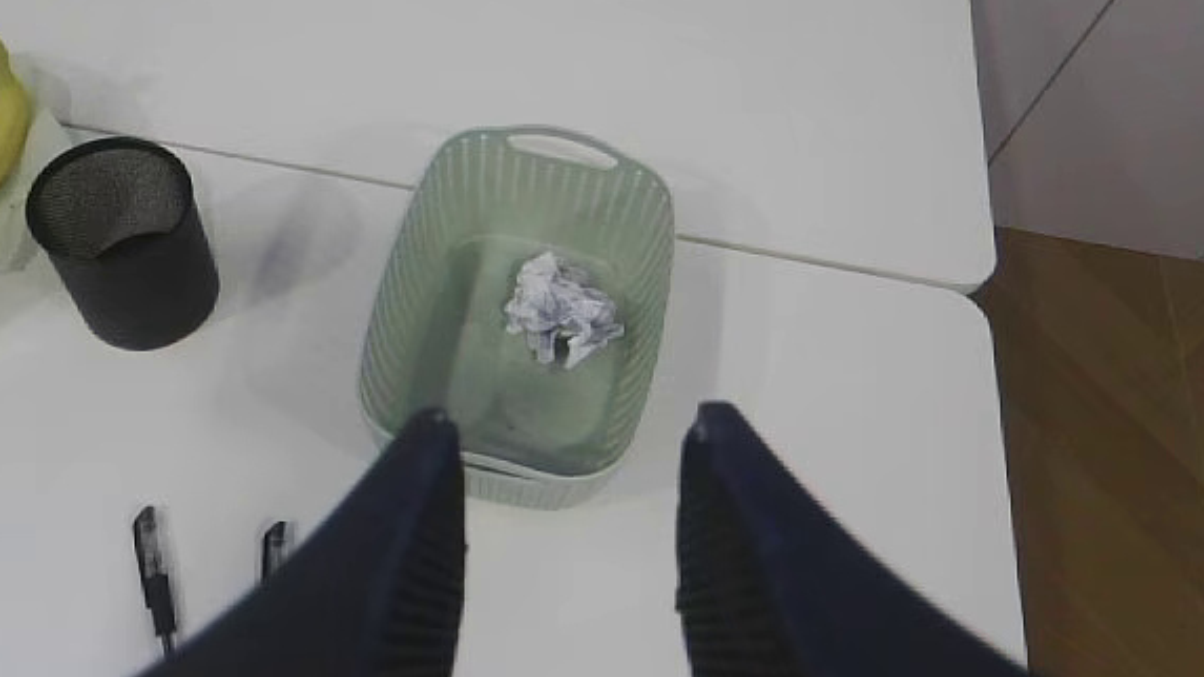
**I need the width of the basket.**
0.159 m

